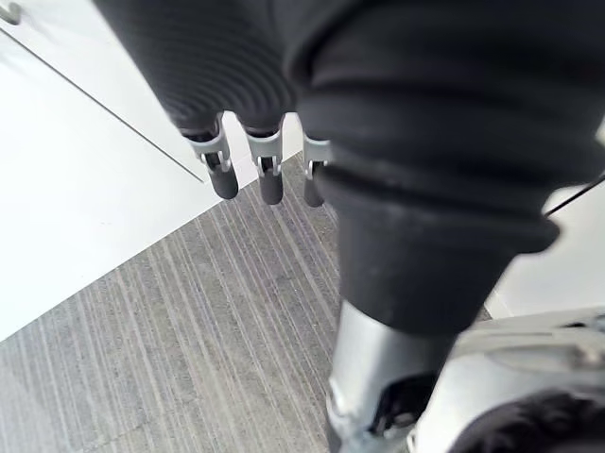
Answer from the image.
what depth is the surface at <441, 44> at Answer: Depth: 4.7 cm.
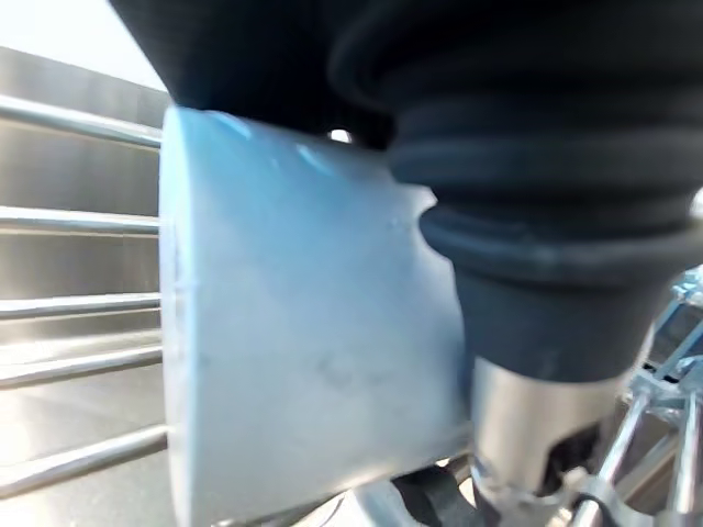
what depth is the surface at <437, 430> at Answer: Depth: 6.6 cm.
